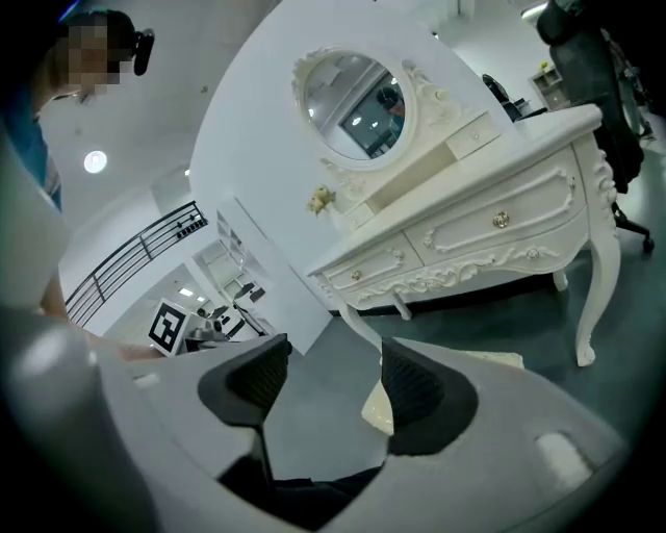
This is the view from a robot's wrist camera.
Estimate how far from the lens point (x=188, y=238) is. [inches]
Around 105.3 in.
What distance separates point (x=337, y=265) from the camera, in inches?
Maybe 21.3 in.
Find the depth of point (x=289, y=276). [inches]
It's 68.7 in away.
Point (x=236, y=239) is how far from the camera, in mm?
Looks like 1675 mm.
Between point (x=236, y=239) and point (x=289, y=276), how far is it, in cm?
Somewhere around 77.2 cm.
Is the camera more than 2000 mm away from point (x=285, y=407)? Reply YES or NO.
NO
